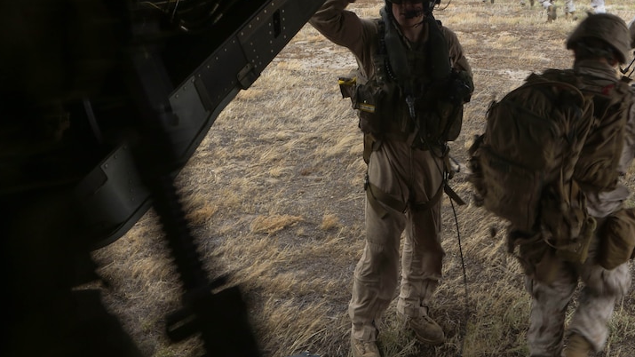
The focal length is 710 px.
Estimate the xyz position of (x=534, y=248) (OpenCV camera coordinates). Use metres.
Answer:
(0.97, 0.31, 3.12)

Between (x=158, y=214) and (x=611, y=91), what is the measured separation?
221cm

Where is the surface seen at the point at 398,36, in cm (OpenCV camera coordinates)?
(41, -71, 356)

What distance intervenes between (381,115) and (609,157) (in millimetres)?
1149

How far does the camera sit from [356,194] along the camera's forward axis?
6638 mm

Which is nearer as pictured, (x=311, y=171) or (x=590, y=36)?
(x=590, y=36)

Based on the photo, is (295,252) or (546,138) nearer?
(546,138)

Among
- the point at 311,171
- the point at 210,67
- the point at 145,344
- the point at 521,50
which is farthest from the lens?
the point at 521,50

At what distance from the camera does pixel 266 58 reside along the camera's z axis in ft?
8.09

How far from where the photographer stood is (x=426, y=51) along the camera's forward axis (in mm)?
3641

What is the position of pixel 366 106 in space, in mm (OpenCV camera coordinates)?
(246, -364, 3572)

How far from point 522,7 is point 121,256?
55.8 feet

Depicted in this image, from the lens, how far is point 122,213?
5.82 ft

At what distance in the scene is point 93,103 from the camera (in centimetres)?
138

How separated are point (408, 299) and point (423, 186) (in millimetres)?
727

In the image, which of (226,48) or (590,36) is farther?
(590,36)

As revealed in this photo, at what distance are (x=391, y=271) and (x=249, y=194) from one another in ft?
10.6

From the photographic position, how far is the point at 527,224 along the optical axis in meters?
2.99

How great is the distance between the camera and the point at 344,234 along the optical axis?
18.9ft

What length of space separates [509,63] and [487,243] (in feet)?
23.1

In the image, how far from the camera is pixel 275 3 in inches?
97.1

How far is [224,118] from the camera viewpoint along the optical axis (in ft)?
31.2

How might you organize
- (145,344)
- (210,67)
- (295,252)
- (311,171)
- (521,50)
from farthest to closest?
(521,50), (311,171), (295,252), (145,344), (210,67)
